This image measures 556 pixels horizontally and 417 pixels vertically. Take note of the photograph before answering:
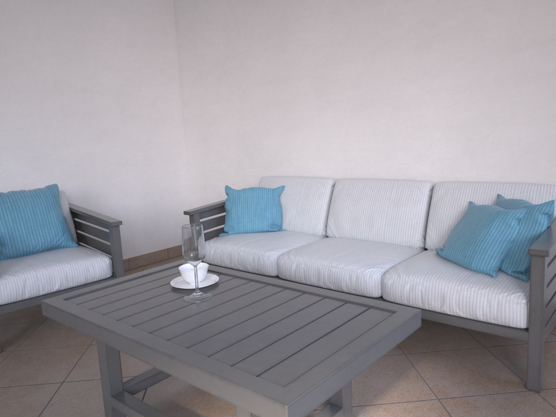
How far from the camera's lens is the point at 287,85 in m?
3.54

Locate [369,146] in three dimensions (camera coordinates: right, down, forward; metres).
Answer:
(0.60, -0.41, 3.17)

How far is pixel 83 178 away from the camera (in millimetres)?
3689

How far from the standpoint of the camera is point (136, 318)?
1671 mm

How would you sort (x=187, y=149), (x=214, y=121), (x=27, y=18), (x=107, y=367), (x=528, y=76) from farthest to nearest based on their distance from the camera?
(x=187, y=149) → (x=214, y=121) → (x=27, y=18) → (x=528, y=76) → (x=107, y=367)

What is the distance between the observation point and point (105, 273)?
293 centimetres

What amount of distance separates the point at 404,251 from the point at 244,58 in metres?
2.04

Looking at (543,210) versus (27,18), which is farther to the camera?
(27,18)

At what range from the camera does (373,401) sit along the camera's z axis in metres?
1.93

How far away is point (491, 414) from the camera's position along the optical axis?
1.81m

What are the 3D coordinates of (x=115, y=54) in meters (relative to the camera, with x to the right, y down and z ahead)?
(-1.29, -1.22, 3.82)

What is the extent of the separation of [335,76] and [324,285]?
149 centimetres

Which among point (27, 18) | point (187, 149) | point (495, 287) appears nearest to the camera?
point (495, 287)

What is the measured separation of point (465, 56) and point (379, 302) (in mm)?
1698

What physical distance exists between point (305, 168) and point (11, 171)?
6.71ft

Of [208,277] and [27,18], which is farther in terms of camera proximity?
[27,18]

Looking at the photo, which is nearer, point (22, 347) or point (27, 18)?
point (22, 347)

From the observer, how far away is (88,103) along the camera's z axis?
12.1 ft

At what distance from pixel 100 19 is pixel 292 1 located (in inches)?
59.3

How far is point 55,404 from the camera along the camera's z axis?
2.02 metres

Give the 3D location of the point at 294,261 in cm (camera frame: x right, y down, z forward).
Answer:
(9, 30, 268)

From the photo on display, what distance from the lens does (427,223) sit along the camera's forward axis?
2760 mm

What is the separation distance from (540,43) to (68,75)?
3.09m
